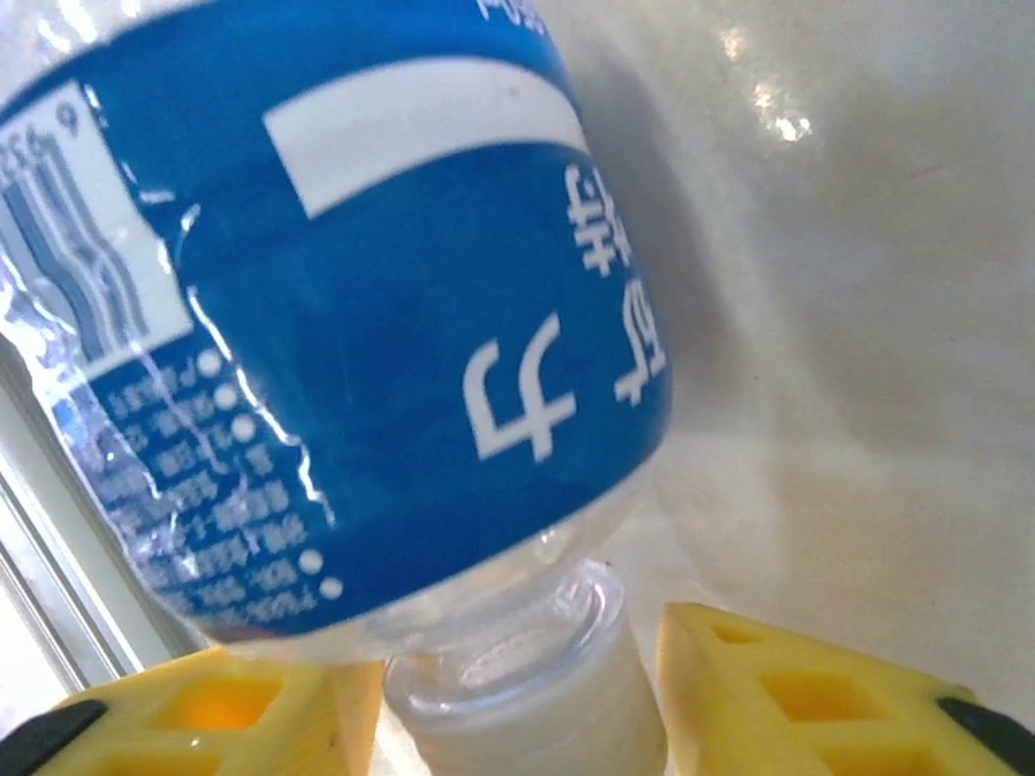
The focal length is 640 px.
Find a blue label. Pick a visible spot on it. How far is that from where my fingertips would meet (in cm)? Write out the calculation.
Where the fingertips would meet: at (522, 635), depth ~ 9.3 cm
Blue label: at (329, 319), depth ~ 5.2 cm
Forward = object depth - fingertip depth = 5.2 - 9.3 = -4.1 cm
Right of the fingertips ~ -1.6 cm
Down from the fingertips ~ -4.1 cm
Total distance = sqrt(forward**2 + right**2 + down**2) = sqrt((-4.1)**2 + (-1.6)**2 + (-4.1)**2) = 6.0 cm
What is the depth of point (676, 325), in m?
0.092
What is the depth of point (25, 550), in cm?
21.3
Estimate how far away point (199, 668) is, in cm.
7.0
